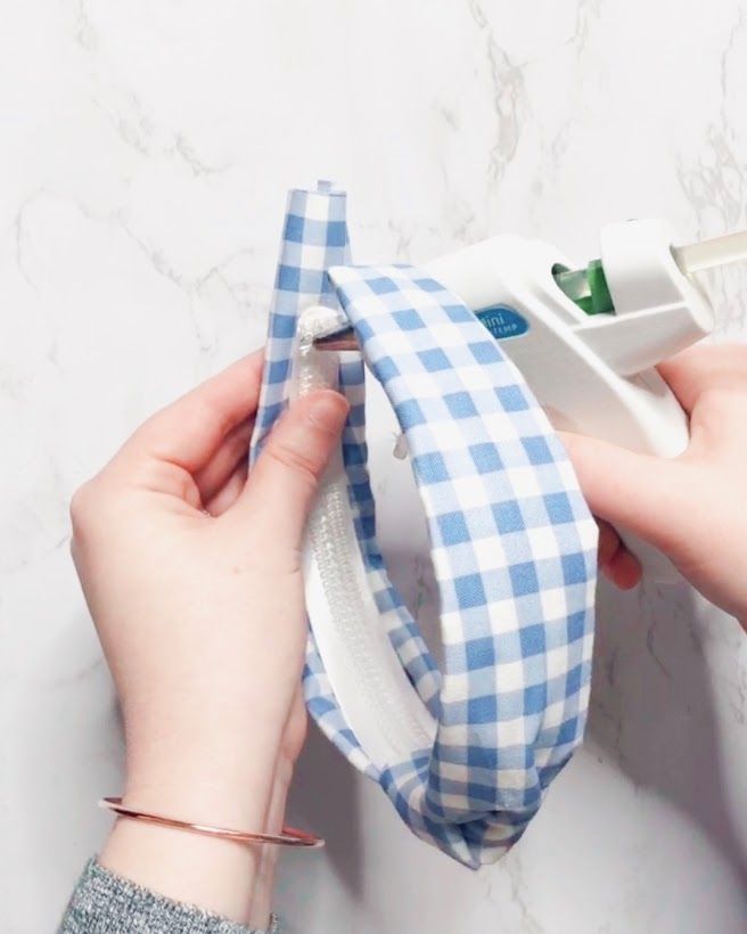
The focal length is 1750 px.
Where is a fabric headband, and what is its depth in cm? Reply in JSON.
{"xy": [474, 531], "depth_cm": 43.3}
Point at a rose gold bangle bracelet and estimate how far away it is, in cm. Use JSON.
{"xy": [215, 832], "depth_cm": 46.9}
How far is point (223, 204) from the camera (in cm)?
57.4
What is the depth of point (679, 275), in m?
0.469
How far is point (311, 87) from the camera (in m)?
0.581
